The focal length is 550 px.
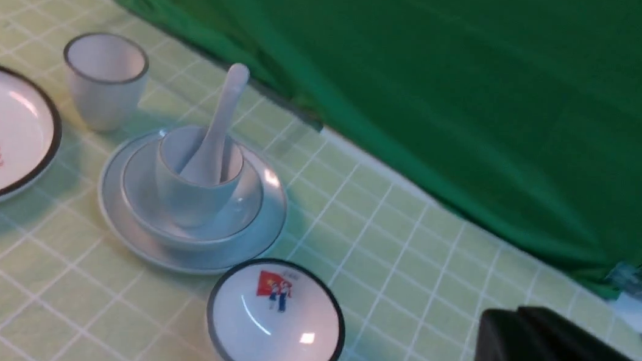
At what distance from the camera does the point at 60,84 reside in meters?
0.579

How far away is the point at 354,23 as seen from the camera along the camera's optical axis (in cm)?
64.3

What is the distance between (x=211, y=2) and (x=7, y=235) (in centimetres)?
39.1

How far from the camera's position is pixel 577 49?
21.53 inches

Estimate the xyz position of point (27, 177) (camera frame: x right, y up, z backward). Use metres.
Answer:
(-0.257, 0.003, -0.483)

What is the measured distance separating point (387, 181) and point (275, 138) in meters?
0.144

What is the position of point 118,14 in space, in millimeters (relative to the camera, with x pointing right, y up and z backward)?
(-247, 202, -684)

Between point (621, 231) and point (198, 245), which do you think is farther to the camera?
point (621, 231)

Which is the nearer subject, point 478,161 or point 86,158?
point 86,158

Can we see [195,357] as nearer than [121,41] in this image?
Yes

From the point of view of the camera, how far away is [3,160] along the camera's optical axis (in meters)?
0.491

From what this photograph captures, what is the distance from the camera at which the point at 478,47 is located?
59.2 cm

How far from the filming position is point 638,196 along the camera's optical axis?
23.48 inches

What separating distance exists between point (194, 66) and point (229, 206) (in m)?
0.251

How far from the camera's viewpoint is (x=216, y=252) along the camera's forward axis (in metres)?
0.497

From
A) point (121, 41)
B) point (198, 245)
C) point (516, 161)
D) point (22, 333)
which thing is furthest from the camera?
point (516, 161)

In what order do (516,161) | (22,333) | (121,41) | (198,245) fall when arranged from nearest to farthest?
(22,333) < (198,245) < (121,41) < (516,161)

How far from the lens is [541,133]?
0.609 metres

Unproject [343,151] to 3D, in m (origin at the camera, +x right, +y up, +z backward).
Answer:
(0.028, 0.036, -0.681)

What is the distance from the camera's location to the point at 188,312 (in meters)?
0.464

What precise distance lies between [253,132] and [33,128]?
0.229m

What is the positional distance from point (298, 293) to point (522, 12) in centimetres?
34.9

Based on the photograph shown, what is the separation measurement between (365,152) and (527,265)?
0.767 ft
